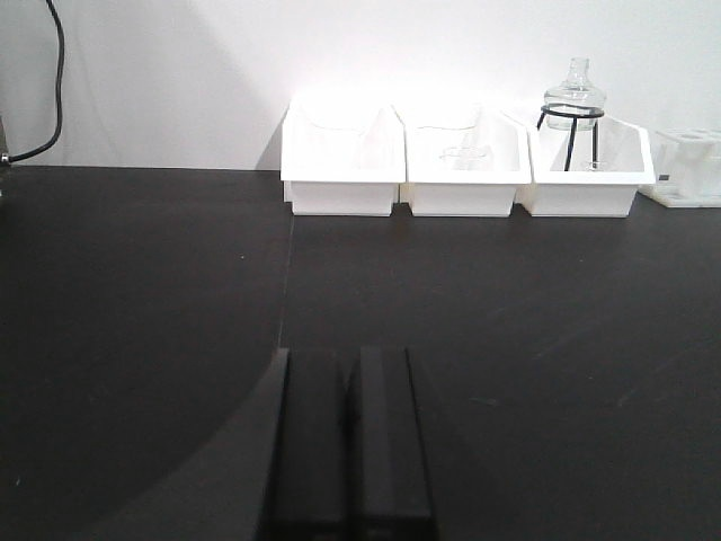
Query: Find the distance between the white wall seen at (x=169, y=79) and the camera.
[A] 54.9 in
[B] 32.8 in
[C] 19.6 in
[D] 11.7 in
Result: [B]
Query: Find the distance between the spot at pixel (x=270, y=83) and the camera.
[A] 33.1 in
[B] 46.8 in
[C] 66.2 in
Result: [A]
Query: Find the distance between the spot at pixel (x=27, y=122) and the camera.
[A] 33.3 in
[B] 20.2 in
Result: [A]
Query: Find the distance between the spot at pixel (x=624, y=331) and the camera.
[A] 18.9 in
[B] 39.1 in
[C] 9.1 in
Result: [A]
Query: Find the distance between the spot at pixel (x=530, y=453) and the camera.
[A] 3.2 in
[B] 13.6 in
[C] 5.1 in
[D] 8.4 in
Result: [B]
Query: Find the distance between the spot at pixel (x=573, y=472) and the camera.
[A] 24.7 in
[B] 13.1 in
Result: [B]
